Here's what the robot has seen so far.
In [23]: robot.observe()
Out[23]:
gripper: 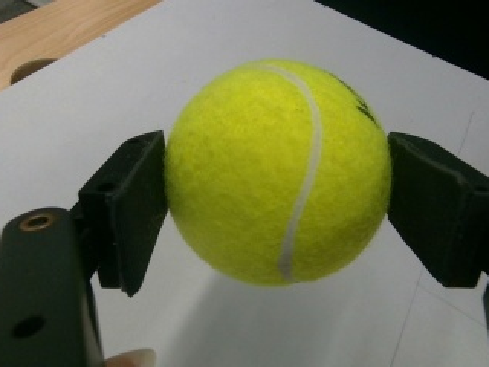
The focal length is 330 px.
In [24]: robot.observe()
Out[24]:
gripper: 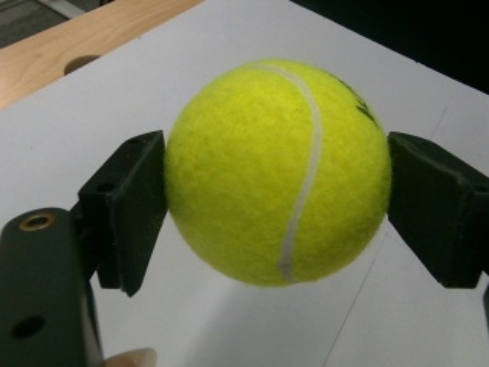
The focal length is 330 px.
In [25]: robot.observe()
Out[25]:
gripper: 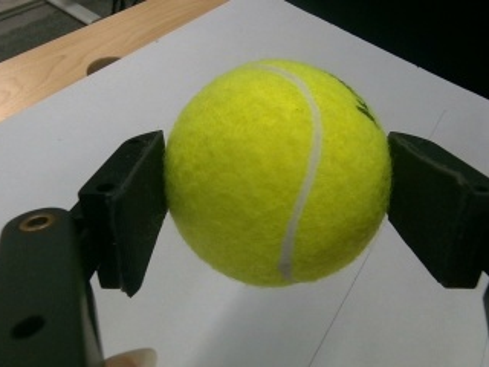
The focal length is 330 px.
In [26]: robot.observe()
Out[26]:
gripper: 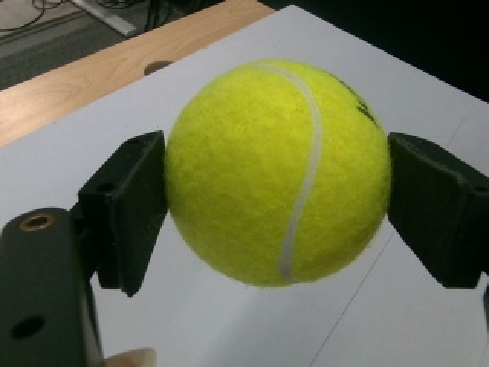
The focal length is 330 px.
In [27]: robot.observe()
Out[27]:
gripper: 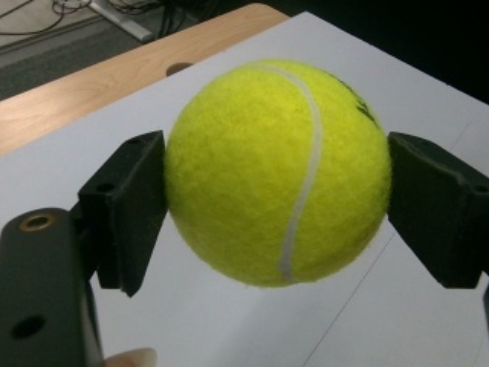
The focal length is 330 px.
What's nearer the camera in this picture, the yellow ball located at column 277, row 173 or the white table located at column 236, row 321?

the yellow ball

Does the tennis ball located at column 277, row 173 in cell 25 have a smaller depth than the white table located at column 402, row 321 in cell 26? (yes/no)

yes

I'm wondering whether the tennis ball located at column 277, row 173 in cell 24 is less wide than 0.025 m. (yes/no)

no

